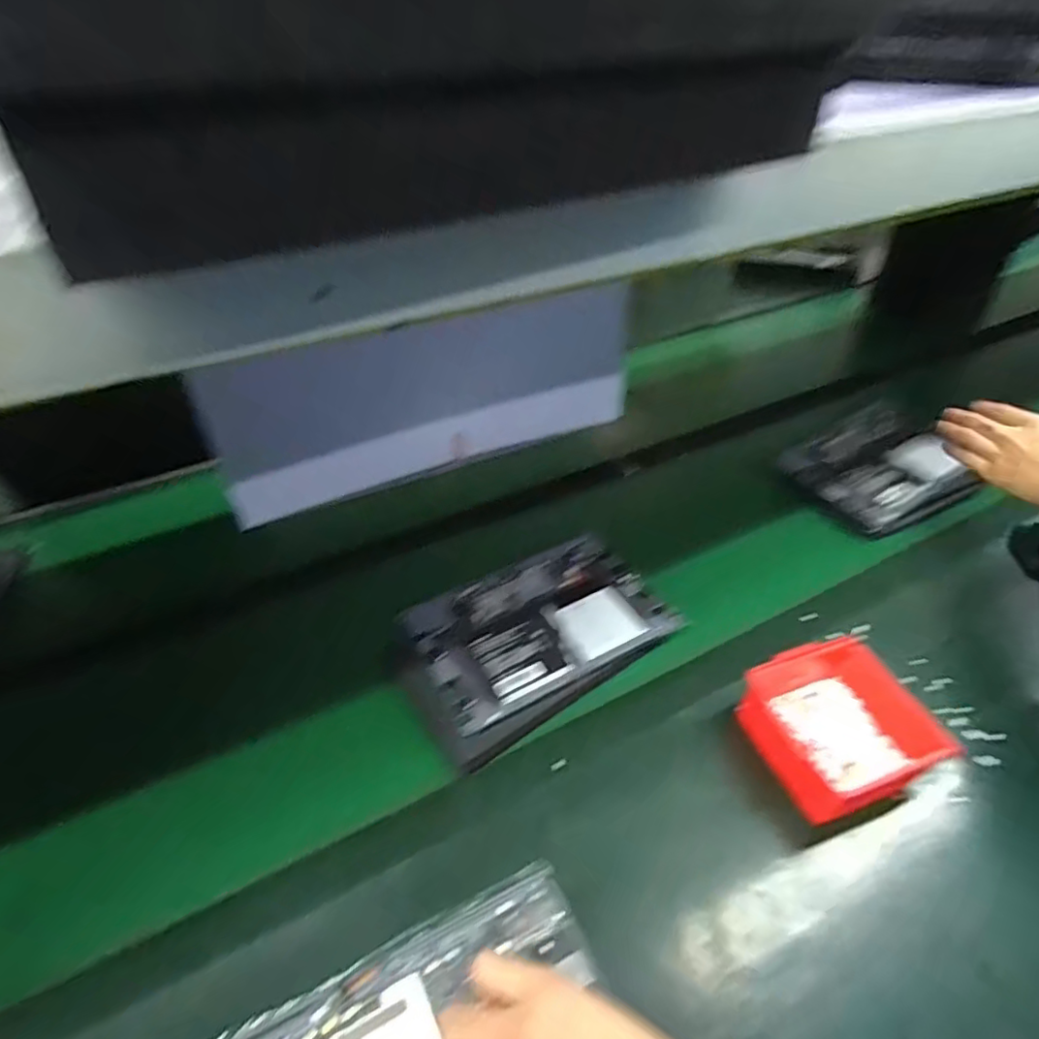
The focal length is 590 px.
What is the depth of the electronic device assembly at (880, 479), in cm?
81.4
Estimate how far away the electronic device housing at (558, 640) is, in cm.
62.8
